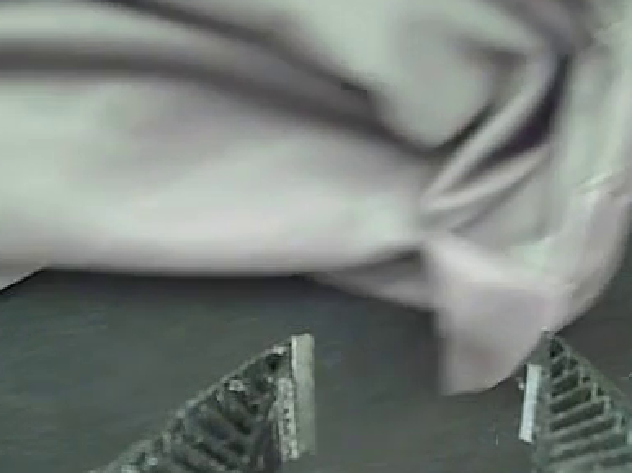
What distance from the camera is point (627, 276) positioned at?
0.748 feet

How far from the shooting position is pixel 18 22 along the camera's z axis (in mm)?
218

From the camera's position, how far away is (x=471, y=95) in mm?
217

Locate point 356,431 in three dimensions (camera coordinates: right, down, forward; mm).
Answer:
(14, 66, 251)

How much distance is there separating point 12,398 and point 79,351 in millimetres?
31

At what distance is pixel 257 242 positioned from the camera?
0.230m

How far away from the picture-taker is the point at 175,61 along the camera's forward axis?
219 millimetres

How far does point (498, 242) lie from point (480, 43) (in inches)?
2.33

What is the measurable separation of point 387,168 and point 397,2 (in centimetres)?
4.8

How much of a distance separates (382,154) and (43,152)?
0.331ft

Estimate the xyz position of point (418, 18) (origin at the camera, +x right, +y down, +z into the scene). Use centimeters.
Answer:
(2.9, -6.1, 21.0)

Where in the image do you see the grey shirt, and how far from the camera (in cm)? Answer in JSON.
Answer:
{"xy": [281, 126], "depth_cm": 22.8}

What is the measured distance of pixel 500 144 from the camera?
21.8 centimetres

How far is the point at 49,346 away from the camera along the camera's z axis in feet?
0.851

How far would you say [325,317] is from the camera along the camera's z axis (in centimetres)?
24.0
